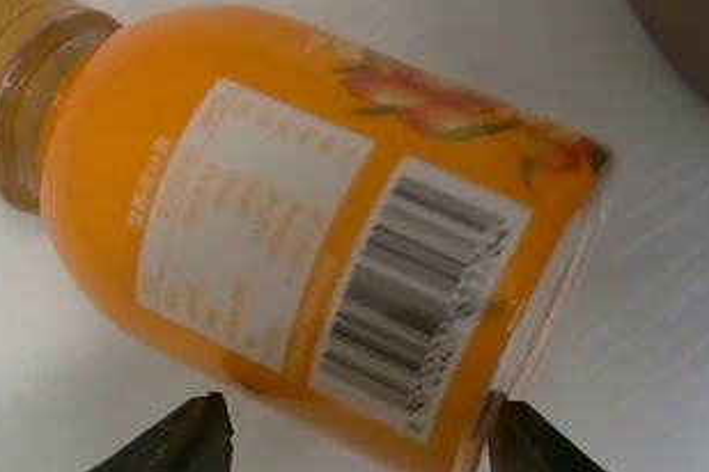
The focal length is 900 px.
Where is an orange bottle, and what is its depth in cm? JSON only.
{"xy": [276, 230], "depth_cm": 12.0}
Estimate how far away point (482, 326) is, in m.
0.112
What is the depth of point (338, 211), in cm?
11.6
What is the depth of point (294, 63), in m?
0.128
